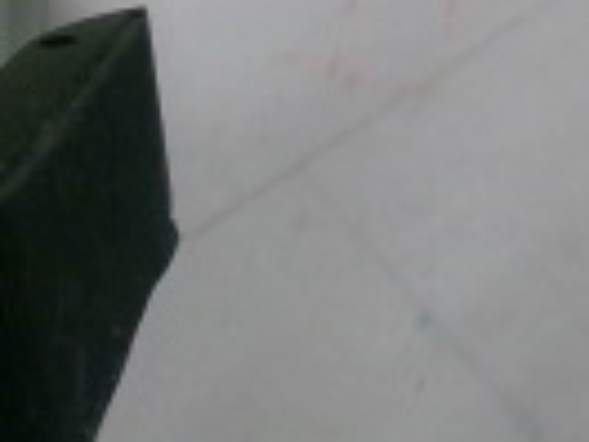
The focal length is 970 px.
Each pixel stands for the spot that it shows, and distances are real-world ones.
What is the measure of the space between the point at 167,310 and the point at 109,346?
0.091 metres

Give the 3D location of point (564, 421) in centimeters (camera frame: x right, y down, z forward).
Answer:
(4.7, 3.5, 16.5)

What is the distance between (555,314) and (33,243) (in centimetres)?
11.8

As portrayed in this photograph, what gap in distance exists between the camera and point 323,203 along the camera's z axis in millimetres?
195

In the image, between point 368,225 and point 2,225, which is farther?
point 368,225

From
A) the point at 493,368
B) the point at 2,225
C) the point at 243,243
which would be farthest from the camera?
the point at 243,243

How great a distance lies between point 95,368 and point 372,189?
10.8cm

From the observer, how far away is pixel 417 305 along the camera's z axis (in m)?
0.181

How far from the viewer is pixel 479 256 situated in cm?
18.4

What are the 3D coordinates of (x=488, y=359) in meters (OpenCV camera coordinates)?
(0.035, 0.025, 0.174)

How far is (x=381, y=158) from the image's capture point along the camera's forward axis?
19.9 cm

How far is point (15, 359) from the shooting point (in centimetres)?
8.2

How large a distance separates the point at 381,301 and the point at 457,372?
0.020m

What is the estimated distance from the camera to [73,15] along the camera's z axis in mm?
230

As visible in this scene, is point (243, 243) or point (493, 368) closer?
point (493, 368)

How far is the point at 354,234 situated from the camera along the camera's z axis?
19.0cm

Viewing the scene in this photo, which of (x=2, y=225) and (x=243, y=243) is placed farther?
(x=243, y=243)

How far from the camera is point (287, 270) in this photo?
0.189m

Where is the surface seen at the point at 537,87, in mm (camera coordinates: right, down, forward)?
(52, -29, 202)

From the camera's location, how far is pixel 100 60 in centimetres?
9.9

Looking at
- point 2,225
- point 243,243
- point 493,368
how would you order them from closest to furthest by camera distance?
point 2,225 → point 493,368 → point 243,243

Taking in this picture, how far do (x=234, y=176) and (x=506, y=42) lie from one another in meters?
0.066

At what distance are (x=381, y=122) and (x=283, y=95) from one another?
0.074 feet
